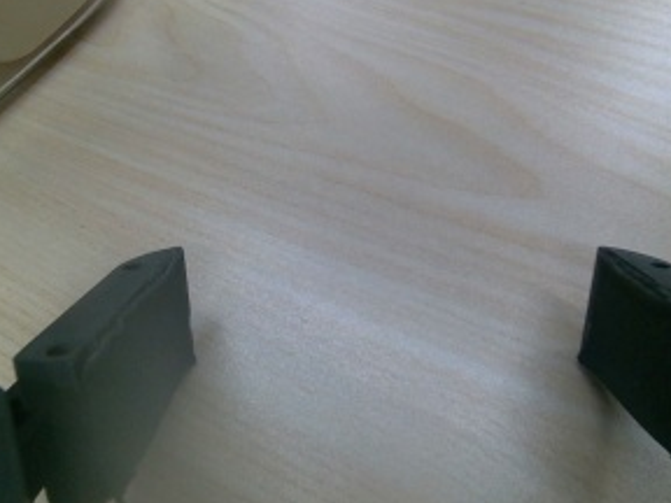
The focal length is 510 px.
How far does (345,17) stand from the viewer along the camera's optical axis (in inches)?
6.02

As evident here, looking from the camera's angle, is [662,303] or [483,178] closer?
[662,303]

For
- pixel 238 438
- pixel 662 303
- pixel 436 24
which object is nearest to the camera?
pixel 662 303

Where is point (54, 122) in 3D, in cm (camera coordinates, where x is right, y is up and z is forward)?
(-7.4, 3.4, 13.4)

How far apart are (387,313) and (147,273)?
1.98 inches

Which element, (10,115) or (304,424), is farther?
(10,115)

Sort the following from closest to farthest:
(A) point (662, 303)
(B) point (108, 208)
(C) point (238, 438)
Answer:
(A) point (662, 303) < (C) point (238, 438) < (B) point (108, 208)

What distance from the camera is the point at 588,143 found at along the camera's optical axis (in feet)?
0.422

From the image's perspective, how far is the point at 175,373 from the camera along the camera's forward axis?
0.096 m

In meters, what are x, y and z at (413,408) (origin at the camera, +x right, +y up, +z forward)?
(0.015, -0.031, 0.099)

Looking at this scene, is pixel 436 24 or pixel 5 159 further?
pixel 436 24

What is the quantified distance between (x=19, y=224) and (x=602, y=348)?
12.6 cm

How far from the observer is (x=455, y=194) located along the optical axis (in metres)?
0.122

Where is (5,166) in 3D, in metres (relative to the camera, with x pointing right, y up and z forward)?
(-0.082, 0.021, 0.127)

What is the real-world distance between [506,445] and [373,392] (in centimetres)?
2.7

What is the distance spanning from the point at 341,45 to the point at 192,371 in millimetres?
100

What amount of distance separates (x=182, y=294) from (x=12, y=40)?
0.095 metres

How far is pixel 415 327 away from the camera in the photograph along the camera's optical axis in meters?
0.106

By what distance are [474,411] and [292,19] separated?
12.2cm

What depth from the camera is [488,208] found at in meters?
0.120

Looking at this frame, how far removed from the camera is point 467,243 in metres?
0.115

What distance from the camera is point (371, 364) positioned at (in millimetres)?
103

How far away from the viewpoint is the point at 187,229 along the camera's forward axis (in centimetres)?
11.8
